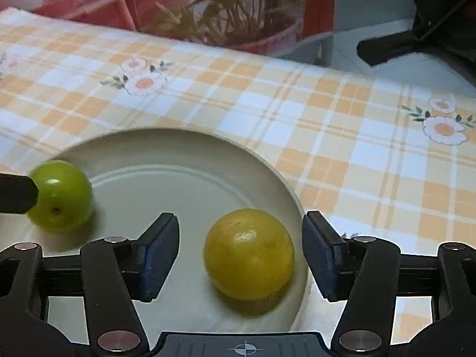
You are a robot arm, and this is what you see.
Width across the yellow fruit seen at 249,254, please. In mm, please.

About 44 millimetres across.

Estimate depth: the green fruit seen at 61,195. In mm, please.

About 220 millimetres from the camera.

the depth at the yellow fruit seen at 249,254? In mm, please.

187 millimetres.

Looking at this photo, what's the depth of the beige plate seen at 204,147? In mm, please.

About 271 millimetres from the camera.

